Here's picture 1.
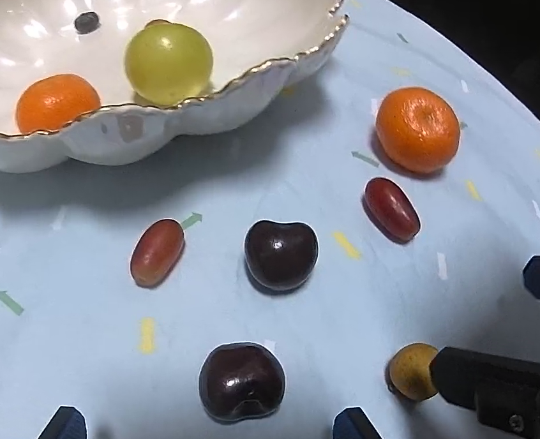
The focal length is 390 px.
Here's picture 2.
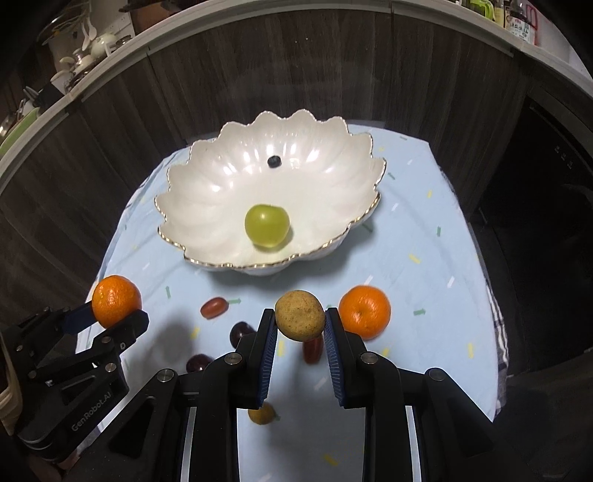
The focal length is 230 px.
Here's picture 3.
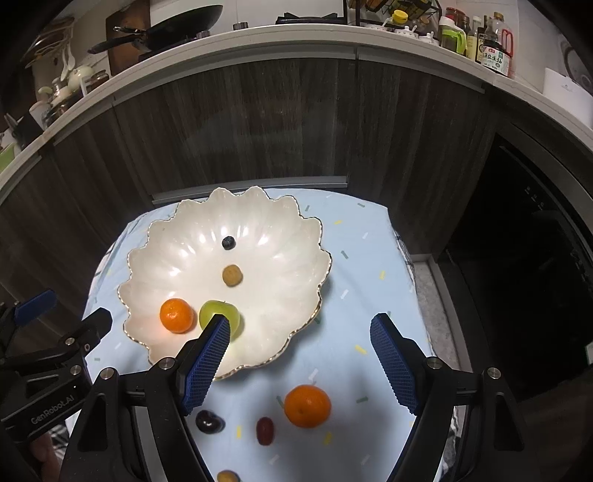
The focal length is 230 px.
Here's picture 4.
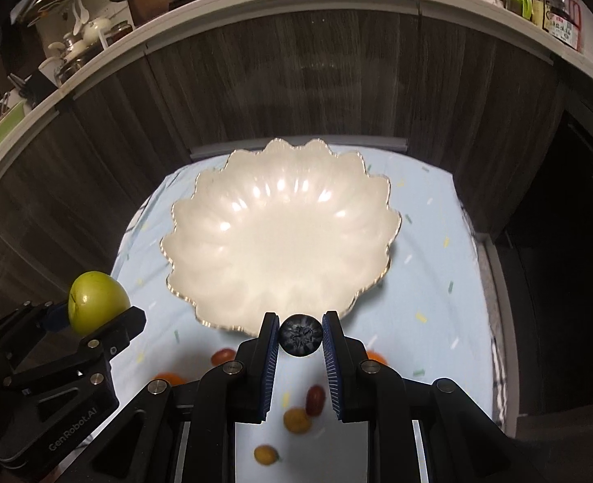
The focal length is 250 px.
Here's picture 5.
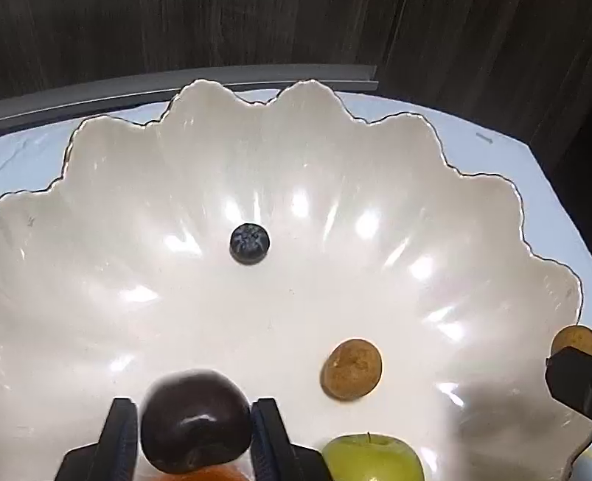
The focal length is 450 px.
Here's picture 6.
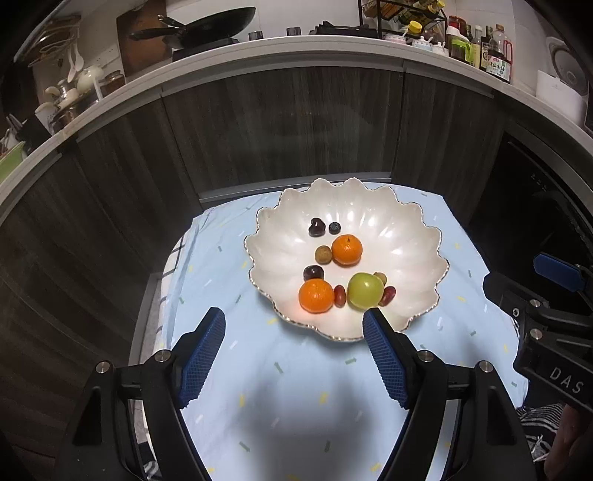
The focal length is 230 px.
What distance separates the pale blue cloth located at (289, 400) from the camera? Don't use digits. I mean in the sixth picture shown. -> Twenty-three centimetres
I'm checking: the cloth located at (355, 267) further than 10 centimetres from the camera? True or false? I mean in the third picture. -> True
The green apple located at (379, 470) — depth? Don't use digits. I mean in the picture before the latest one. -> Fifteen centimetres
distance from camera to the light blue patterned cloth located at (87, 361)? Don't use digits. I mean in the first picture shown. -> Fourteen centimetres
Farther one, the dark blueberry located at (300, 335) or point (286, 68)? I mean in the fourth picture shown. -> Point (286, 68)
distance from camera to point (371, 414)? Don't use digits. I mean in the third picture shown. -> Twenty centimetres
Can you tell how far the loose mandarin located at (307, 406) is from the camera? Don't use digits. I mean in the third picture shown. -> Eighteen centimetres
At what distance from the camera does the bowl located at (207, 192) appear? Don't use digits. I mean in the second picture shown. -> Thirty-two centimetres
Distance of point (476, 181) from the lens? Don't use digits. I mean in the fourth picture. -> Fifty-seven centimetres
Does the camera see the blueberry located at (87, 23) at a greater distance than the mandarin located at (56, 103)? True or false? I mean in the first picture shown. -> True
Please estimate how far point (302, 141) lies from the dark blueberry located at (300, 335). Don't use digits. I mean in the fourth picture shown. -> Fifty-five centimetres
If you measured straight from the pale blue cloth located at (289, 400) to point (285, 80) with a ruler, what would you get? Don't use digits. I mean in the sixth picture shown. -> Fifty-nine centimetres
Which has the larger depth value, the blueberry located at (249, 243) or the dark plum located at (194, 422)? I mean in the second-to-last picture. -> The blueberry
